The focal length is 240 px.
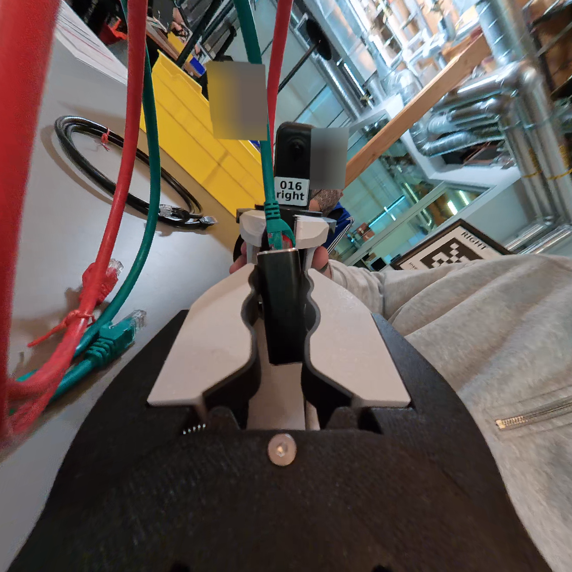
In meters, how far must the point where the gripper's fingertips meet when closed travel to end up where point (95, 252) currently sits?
0.135

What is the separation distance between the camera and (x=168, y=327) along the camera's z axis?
0.086m

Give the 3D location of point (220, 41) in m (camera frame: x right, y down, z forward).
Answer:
(-0.325, -1.221, 1.199)

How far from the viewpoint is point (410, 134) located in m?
3.547

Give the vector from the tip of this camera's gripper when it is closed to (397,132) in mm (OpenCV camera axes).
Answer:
(1178, -1612, 2394)

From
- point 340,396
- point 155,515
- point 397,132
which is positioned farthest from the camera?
point 397,132

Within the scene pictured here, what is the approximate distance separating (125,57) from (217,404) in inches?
138.16

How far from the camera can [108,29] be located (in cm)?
249.7

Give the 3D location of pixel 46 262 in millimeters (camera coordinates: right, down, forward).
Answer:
(-138, -13, 138)

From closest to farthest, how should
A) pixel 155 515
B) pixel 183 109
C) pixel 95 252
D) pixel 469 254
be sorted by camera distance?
pixel 155 515, pixel 95 252, pixel 183 109, pixel 469 254

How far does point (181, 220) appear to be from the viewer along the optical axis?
0.272 meters

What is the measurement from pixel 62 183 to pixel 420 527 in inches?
10.69

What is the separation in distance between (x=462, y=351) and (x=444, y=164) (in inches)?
188.29

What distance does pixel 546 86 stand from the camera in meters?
1.777

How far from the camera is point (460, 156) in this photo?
11.567 feet

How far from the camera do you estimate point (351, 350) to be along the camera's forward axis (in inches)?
3.03

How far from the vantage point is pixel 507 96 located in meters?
1.990

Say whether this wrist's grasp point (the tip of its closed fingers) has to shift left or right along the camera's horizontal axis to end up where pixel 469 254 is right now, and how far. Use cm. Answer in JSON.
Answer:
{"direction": "right", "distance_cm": 63.3}

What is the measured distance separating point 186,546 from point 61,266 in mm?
167

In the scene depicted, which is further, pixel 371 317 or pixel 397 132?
pixel 397 132

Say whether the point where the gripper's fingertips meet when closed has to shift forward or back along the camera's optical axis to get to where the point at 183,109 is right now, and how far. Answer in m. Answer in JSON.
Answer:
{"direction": "forward", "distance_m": 0.217}

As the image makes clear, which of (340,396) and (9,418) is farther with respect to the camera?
(9,418)

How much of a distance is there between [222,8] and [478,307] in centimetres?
165.5

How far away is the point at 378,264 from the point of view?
14.335ft

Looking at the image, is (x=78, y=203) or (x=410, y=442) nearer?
(x=410, y=442)

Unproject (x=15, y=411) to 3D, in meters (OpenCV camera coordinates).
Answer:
(-0.104, 0.048, 0.092)

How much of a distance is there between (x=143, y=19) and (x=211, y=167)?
0.347m
